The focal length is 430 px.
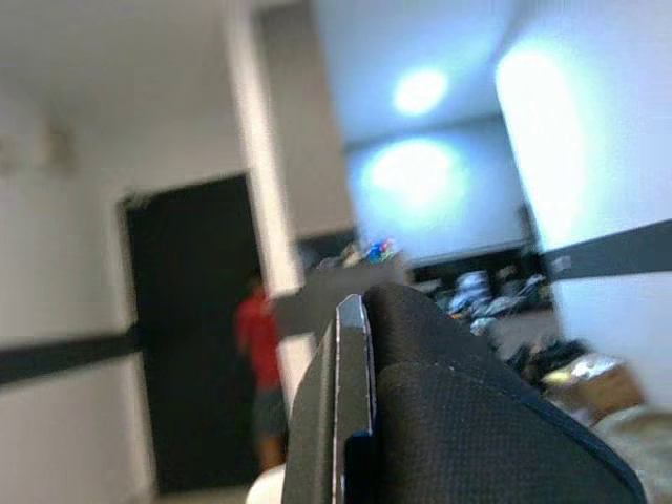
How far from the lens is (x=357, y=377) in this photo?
72 mm

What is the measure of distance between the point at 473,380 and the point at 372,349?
0.018 m

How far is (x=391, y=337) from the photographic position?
83 millimetres

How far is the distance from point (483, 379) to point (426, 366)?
0.010 metres

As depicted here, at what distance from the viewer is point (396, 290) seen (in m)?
0.109

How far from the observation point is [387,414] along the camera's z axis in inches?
2.68

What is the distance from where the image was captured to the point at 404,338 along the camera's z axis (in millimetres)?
82

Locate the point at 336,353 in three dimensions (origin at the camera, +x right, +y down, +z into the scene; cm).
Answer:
(0.0, 1.9, 7.7)

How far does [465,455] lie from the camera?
0.066 meters

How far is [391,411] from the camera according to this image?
0.068 m

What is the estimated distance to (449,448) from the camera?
0.216 feet

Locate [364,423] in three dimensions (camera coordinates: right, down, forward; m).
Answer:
(0.004, 0.027, 0.066)

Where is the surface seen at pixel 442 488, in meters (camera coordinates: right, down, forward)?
(0.015, 0.035, 0.063)

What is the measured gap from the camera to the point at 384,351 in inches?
3.11
